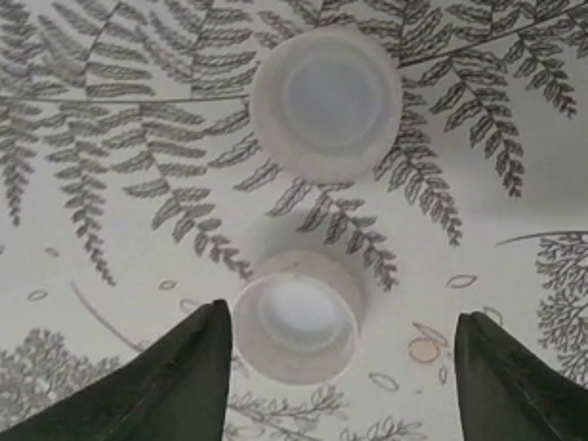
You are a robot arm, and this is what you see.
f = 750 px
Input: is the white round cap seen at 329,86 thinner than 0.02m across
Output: No
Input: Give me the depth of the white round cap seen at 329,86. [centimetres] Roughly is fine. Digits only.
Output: 15
